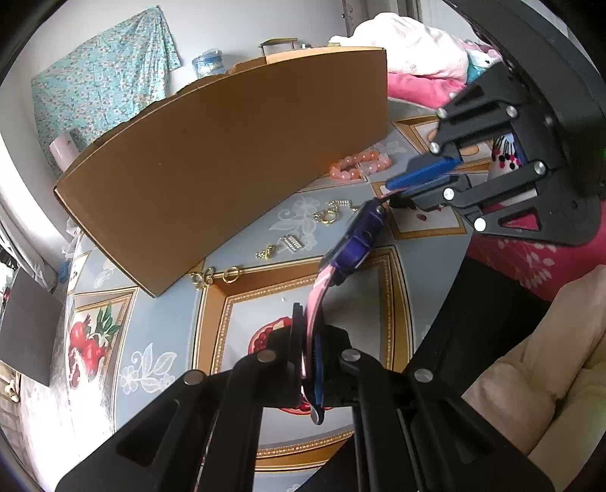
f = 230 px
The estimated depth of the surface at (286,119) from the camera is 14.4 cm.
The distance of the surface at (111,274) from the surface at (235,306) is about 16.0 cm.
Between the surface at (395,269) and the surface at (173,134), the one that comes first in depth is the surface at (173,134).
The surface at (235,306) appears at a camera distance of 13.8 cm.
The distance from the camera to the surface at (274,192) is 17.9 cm.
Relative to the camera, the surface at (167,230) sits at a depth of 13.2 cm.
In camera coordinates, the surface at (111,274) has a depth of 17.9 cm.
